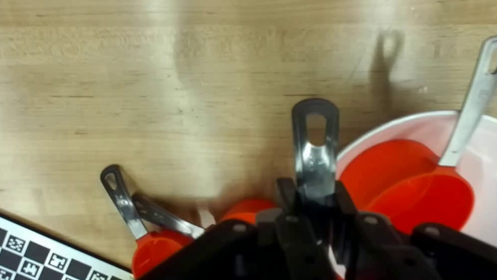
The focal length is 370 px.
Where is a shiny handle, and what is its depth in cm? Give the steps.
Pixel: (112, 179)
Opposite edges: (107, 167), (138, 239)
Size in pixels = sqrt((138 - 107)^2 + (239 - 167)^2) = 78 px
True size: about 6.7 cm
Distance from the camera = focal length * true size / size in pixels = 370 * 6.7 / 78 = 31.8 cm
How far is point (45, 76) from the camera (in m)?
0.288
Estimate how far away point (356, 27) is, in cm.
27.5
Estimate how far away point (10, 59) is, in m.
0.284
